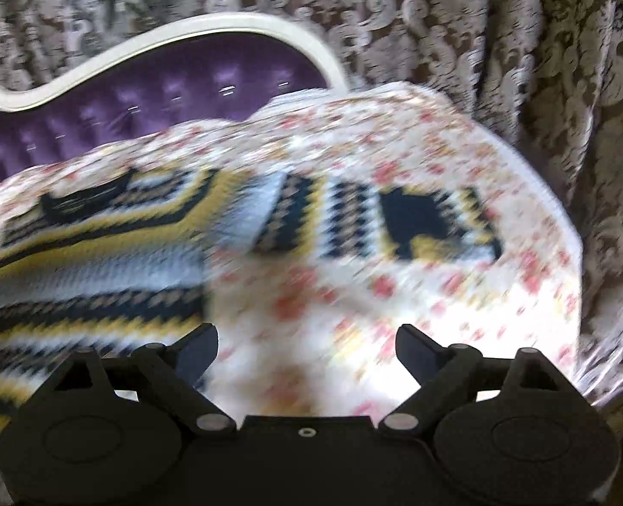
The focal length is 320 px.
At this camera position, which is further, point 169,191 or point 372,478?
point 169,191

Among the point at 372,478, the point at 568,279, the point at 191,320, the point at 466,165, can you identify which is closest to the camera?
the point at 372,478

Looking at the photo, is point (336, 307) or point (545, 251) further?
point (545, 251)

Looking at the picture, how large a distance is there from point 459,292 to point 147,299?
0.883 ft

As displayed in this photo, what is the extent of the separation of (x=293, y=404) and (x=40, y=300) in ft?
0.89

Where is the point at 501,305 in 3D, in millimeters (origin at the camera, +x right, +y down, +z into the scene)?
(174, 48, 252)

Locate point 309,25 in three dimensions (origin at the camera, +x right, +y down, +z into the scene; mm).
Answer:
(-3, -417, 479)

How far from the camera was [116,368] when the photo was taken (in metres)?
0.07

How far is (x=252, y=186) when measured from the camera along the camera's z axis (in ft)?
1.13

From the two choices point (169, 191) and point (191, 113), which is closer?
point (169, 191)

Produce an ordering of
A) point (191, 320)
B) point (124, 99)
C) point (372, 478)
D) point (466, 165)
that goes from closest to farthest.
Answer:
point (372, 478), point (191, 320), point (466, 165), point (124, 99)

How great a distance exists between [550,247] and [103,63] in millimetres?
763

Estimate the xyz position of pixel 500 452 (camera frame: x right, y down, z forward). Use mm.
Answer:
(34, 36, 41)

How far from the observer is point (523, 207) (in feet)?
1.12

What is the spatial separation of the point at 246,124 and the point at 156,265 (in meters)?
0.32

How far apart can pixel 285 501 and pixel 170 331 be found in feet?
0.72

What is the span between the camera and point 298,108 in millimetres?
516

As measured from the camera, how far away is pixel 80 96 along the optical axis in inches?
17.19

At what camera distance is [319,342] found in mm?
229

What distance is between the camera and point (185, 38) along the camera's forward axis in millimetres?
435

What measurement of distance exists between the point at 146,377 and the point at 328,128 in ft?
1.47

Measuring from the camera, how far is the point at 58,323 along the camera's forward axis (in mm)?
219

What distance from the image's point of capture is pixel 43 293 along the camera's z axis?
24.4 centimetres
